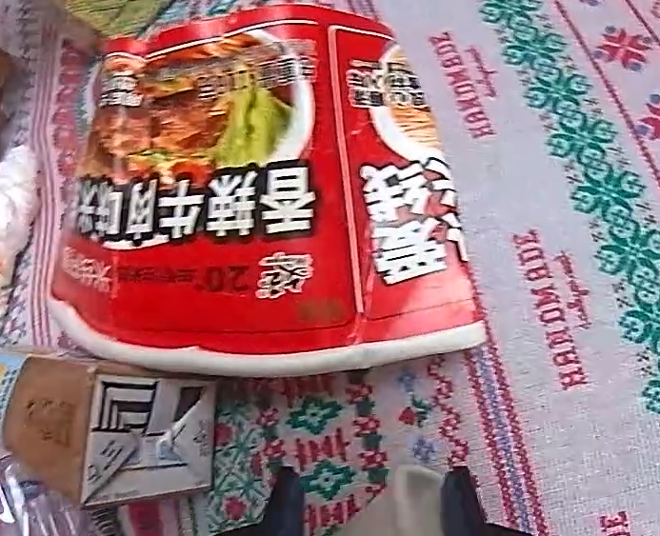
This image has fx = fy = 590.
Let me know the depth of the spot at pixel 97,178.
The spot at pixel 97,178 lies at roughly 14.7 cm from the camera.
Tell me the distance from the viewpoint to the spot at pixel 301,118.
The distance from the camera to the spot at pixel 301,118 is 12.8 cm.
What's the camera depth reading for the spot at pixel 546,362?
Measured from the camera, the spot at pixel 546,362 is 13.0 cm away.
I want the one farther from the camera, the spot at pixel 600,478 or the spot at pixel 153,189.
Of the spot at pixel 600,478 and the spot at pixel 153,189, the one with the larger depth is the spot at pixel 153,189.
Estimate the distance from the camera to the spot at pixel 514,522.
From the lens, the spot at pixel 514,522 is about 12.1 cm away.
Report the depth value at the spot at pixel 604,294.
The camera sees the spot at pixel 604,294 at a depth of 12.9 cm.
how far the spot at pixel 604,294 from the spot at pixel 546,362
The 3D distance between the spot at pixel 604,294 and the spot at pixel 546,362 comes to 2.2 cm.
